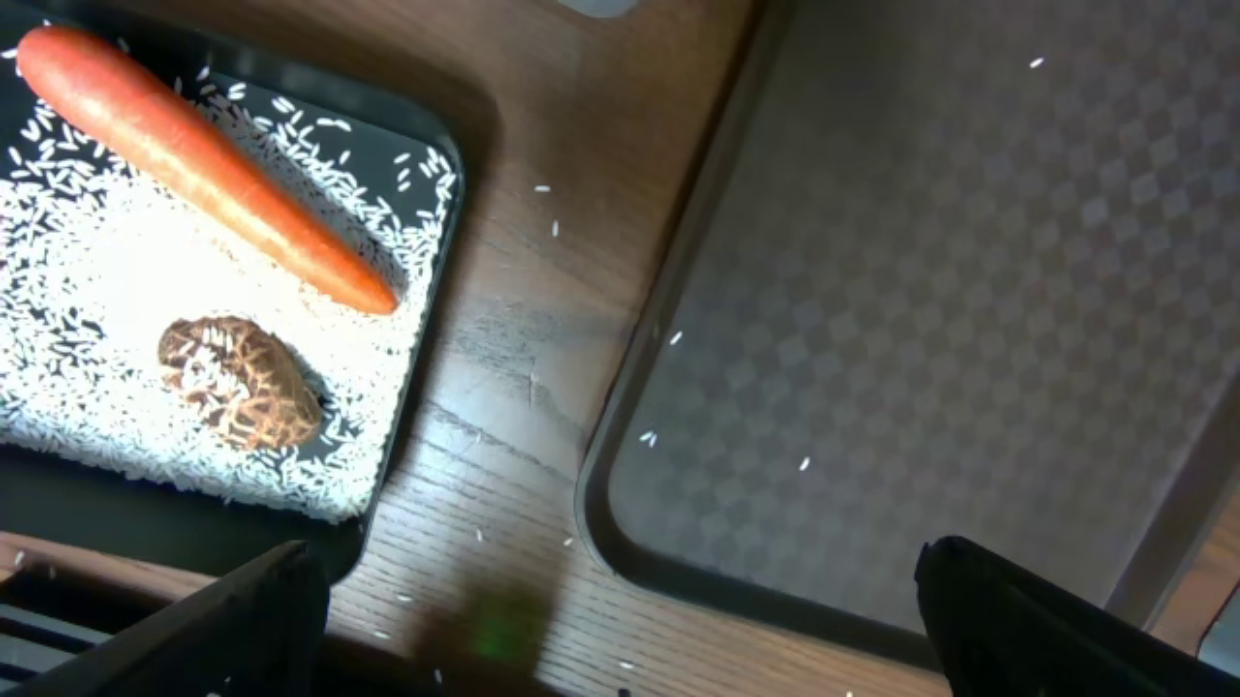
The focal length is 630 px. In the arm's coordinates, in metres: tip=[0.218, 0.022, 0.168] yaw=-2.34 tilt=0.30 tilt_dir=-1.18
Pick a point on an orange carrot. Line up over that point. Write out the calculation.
Orange carrot: at (101, 90)
Spot straight below the gripper: (571, 352)
Offset right in the picture ≈ -0.156 m
Offset up in the picture ≈ 0.095 m
Picture right, in the arm's axes = (cos(yaw), sin(yaw)) = (cos(-2.34), sin(-2.34)) = (-0.696, -0.718)
Picture up, in the arm's axes = (-sin(yaw), cos(yaw)) = (0.718, -0.696)
Move = offset right × picture right + offset up × picture up = -0.156 × (-0.696, -0.718) + 0.095 × (0.718, -0.696) = (0.177, 0.046) m
New position = tip + move = (0.218, 0.022) + (0.177, 0.046) = (0.395, 0.068) m
Length of the move = √(0.177² + 0.046²) = 0.183 m
Lined up before moving (within 0.02 m)? 0.183 ≥ 0.02, so no
